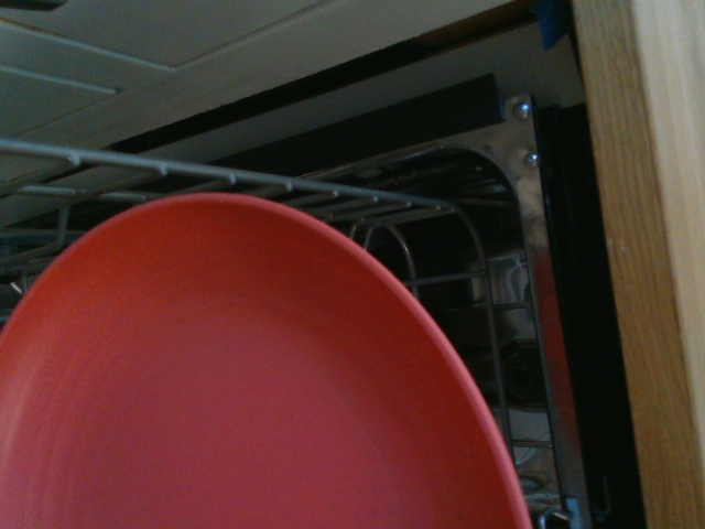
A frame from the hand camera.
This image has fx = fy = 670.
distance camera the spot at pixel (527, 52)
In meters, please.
0.338
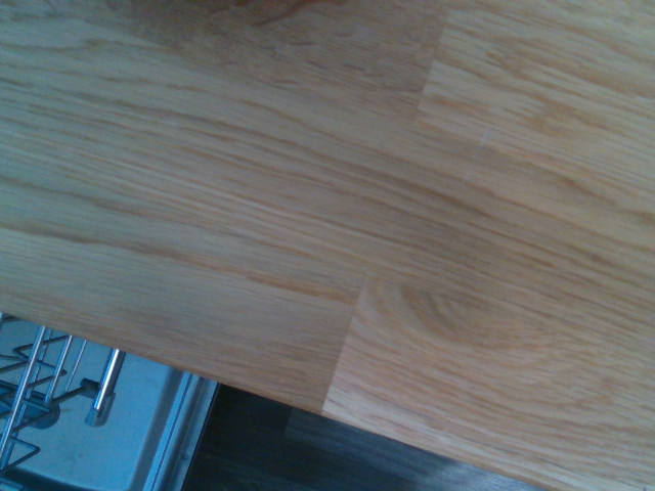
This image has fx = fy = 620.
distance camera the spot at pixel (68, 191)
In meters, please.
0.221
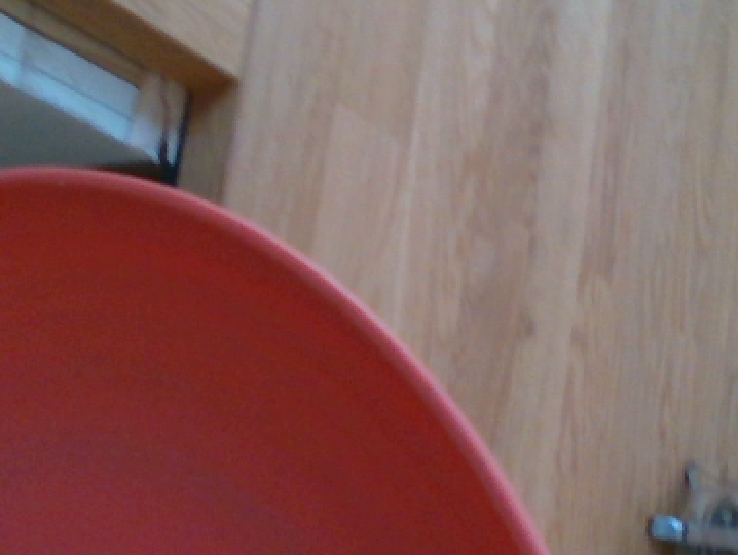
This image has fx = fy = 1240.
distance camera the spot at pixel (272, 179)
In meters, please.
0.433
